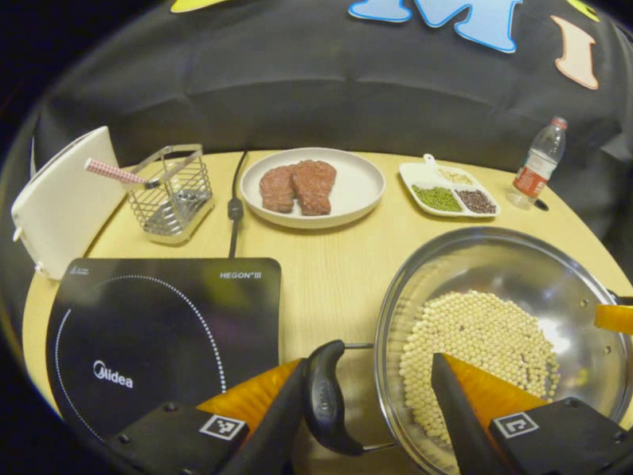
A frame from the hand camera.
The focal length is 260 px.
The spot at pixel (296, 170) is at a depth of 15 inches.
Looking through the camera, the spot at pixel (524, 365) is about 6 inches away.
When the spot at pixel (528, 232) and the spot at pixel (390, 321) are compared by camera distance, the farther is the spot at pixel (528, 232).
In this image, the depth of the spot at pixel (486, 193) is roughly 15 inches.
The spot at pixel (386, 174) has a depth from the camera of 17 inches.
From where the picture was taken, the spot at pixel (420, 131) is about 18 inches away.
